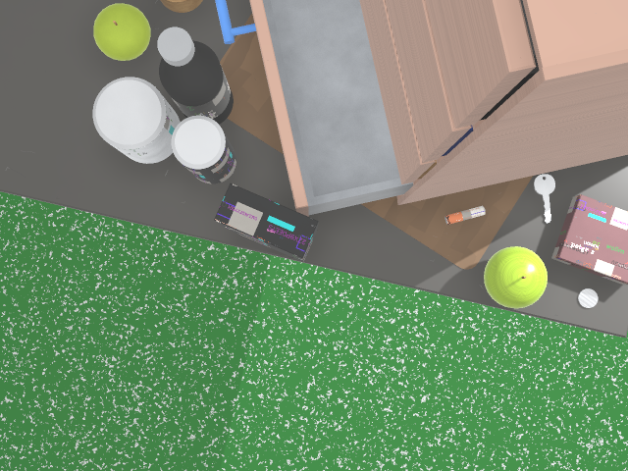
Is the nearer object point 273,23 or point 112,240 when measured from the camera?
point 273,23

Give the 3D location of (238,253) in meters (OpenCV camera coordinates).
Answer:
(-0.166, 0.040, 1.876)

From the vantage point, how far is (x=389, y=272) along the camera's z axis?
3.119ft

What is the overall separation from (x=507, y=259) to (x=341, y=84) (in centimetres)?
26.7

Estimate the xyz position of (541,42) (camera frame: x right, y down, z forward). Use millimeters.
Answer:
(97, -83, 362)

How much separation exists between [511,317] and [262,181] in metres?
1.069

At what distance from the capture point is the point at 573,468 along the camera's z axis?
185.5cm

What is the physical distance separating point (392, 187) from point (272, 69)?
0.542 ft

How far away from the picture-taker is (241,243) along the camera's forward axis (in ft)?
3.122

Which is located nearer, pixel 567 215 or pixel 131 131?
pixel 131 131

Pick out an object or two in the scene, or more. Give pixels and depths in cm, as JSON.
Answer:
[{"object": "can", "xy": [204, 149], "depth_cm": 82.2}, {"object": "key", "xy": [545, 192], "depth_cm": 95.3}]

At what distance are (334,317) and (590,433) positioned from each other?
2.024 ft

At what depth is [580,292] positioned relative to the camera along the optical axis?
3.113ft

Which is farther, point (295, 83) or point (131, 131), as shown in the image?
point (295, 83)

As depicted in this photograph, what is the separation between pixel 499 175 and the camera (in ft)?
2.755

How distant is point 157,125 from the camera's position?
84.7 centimetres

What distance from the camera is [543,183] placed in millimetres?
954

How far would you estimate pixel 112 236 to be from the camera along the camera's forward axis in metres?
1.876
